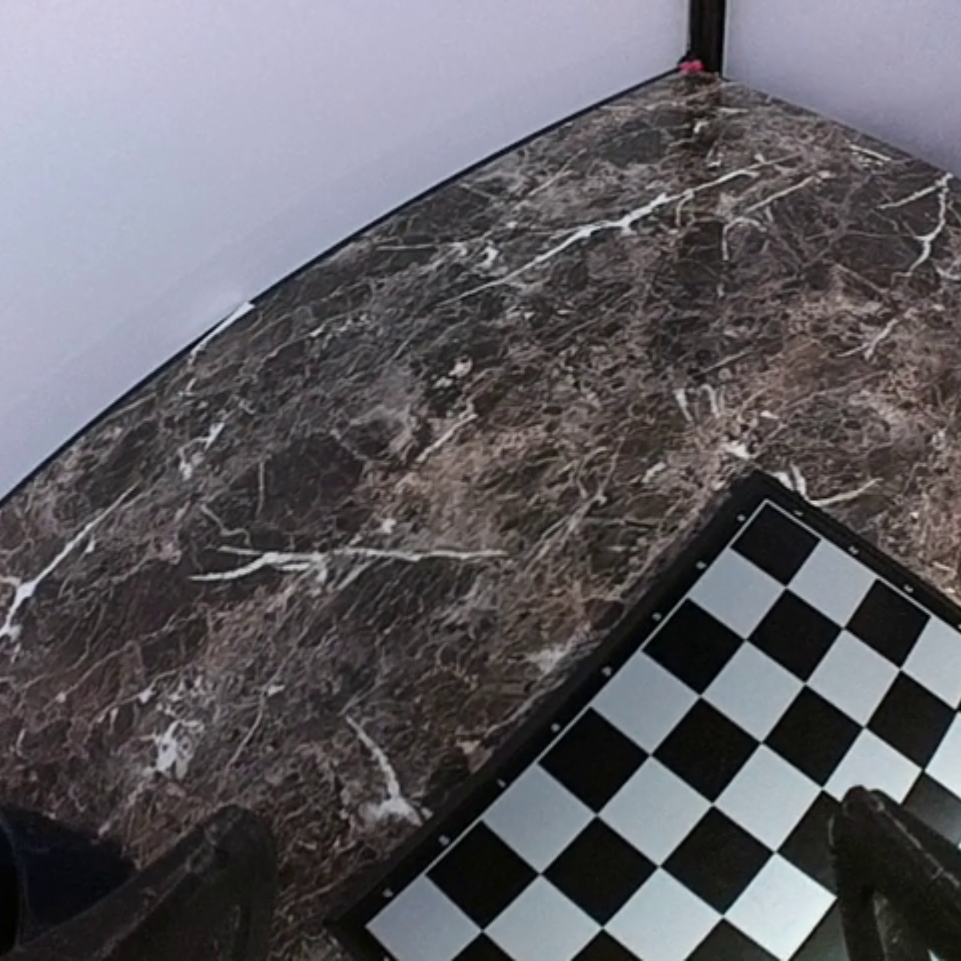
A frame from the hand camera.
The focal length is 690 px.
- Determine the axial distance between the fingertips and the dark blue cup @ (3, 871).
- 6.3cm.
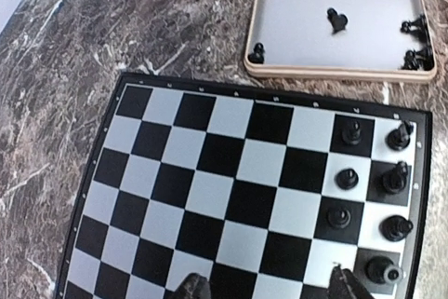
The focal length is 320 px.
- Determine the axial distance between the fingertips and the small black pawn @ (395, 227).
- 7.8cm.
